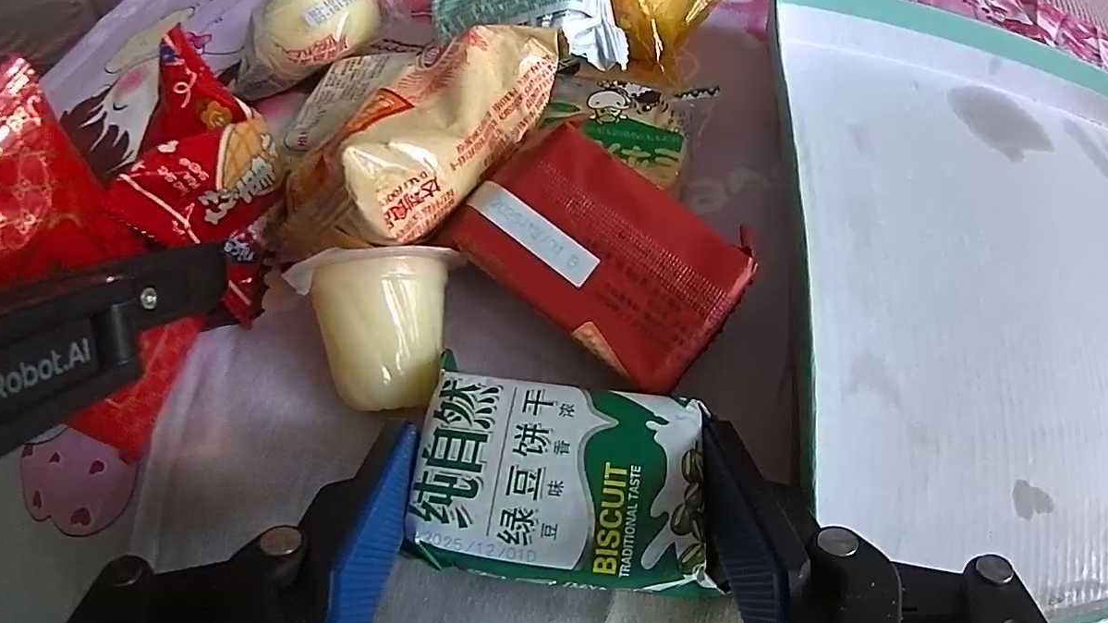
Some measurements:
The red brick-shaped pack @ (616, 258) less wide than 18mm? No
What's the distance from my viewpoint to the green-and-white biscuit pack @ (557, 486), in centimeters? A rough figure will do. 11cm
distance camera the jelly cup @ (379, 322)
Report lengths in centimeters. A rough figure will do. 13cm
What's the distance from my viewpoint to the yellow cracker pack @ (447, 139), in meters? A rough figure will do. 0.14m
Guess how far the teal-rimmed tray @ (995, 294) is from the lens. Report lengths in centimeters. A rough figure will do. 14cm
